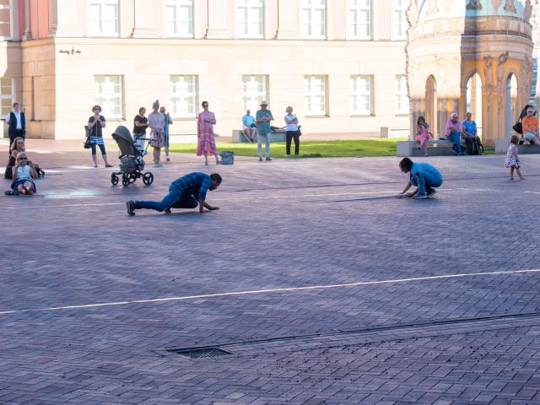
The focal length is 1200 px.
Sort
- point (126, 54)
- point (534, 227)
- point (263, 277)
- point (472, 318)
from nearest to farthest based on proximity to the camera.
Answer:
point (472, 318), point (263, 277), point (534, 227), point (126, 54)

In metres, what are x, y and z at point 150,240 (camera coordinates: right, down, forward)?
(-1.55, 0.50, 15.56)

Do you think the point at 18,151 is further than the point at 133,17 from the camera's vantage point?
No

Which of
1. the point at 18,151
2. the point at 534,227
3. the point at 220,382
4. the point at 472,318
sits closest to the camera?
the point at 220,382

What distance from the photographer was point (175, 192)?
61.2 feet

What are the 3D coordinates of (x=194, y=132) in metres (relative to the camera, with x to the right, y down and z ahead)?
(-3.40, -3.18, 54.22)

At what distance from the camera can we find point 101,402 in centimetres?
739

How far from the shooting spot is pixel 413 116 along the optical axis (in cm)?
4059

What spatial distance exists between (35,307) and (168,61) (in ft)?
146

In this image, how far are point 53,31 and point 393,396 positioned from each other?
46204 mm

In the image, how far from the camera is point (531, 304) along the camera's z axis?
10839mm

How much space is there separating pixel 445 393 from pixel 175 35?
48.8m

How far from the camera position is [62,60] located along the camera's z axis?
170 feet

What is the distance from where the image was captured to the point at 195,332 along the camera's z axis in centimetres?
964

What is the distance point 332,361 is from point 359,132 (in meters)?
51.7

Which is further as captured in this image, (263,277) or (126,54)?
(126,54)

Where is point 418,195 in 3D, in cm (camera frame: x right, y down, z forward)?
(266, -13, 2156)

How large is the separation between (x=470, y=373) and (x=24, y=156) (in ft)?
53.3

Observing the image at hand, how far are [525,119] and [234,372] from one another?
99.4 ft

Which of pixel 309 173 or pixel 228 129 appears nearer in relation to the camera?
pixel 309 173

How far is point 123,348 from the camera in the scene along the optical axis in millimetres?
9012

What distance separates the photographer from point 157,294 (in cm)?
1146

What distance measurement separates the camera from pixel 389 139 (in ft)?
162
